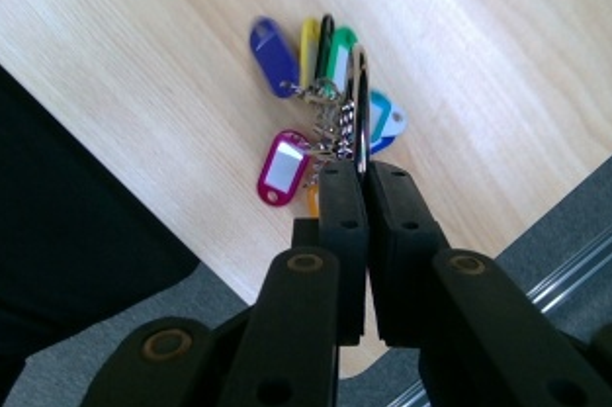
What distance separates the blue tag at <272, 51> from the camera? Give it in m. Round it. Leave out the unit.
0.22
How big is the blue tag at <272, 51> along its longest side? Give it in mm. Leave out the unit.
40
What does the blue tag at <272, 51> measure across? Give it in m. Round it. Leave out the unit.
0.02
